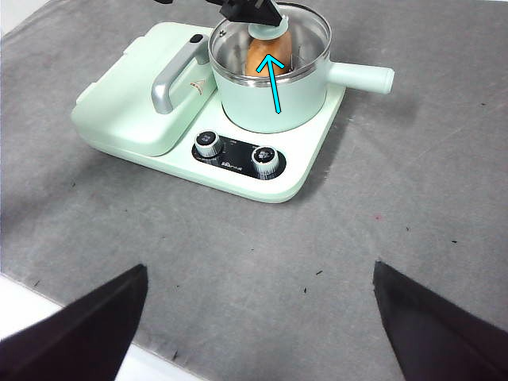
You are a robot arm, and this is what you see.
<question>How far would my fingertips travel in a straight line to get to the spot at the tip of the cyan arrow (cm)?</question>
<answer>Approx. 38.5cm</answer>
